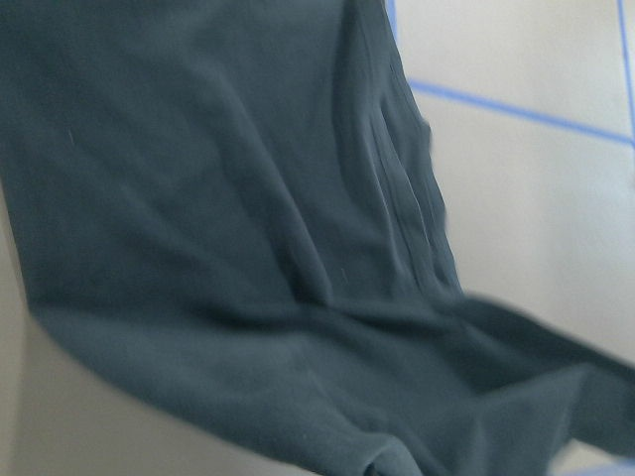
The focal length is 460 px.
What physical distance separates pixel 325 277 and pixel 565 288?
1.046 ft

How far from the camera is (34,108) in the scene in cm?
31.0

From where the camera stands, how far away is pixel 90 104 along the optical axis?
325 millimetres

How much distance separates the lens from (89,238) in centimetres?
31.2

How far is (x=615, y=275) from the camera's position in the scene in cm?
57.8

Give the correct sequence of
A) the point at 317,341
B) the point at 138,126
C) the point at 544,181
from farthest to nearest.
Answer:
the point at 544,181 → the point at 317,341 → the point at 138,126

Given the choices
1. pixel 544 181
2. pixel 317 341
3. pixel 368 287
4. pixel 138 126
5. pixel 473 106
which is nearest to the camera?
pixel 138 126

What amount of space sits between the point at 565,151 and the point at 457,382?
331 millimetres

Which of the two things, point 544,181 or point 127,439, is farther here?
point 544,181

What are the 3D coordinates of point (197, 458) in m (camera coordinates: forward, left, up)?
(0.334, 0.087, -0.158)

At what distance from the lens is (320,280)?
1.239 ft

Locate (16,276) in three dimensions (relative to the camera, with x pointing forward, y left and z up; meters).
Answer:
(0.300, 0.197, -0.023)

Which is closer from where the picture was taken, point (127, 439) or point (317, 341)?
point (127, 439)

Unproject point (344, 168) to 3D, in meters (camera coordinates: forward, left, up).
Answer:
(0.407, -0.024, 0.064)

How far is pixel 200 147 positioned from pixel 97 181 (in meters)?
0.079

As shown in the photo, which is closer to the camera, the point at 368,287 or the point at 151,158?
the point at 151,158

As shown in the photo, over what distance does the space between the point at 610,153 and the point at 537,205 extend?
171 mm

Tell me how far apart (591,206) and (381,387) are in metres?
0.381

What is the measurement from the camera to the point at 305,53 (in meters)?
0.410

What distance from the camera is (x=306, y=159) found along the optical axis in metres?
0.396

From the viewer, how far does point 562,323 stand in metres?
0.523

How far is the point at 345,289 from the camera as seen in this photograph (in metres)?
0.392

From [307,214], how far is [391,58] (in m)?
0.188
